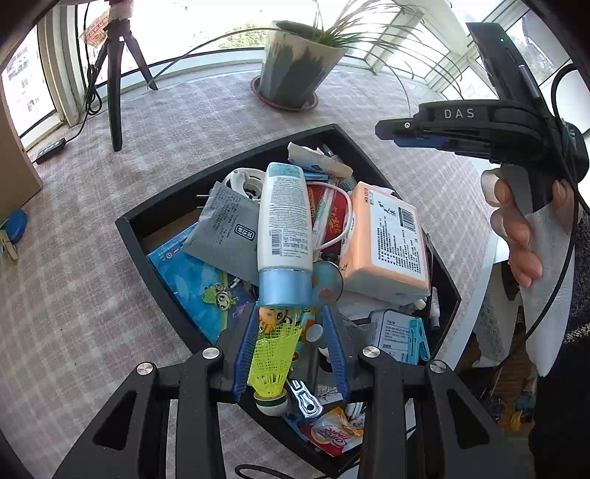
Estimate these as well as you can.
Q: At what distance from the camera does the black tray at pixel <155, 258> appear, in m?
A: 0.162 m.
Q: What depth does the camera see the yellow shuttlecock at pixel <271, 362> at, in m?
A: 0.156 m.
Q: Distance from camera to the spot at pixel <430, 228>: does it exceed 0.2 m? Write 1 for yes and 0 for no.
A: 1
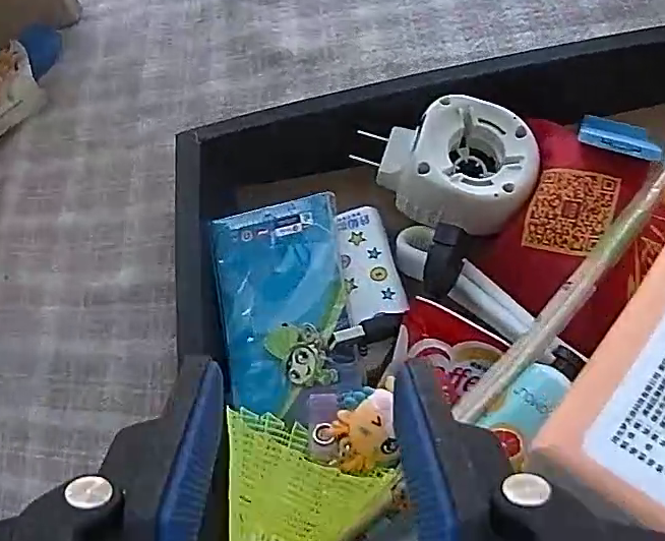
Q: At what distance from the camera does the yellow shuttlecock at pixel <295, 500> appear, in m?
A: 0.204 m.
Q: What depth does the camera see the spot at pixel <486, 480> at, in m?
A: 0.087 m.
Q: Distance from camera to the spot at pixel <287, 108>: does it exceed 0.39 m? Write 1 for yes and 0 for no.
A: 0
